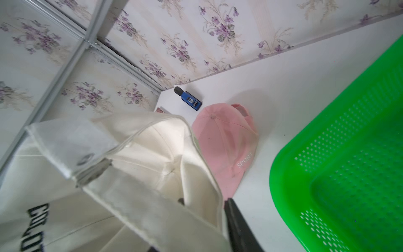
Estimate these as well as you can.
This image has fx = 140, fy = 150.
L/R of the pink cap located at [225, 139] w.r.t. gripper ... Right.
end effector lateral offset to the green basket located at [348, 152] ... Right by 24 cm.
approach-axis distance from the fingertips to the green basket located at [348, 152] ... 13 cm.
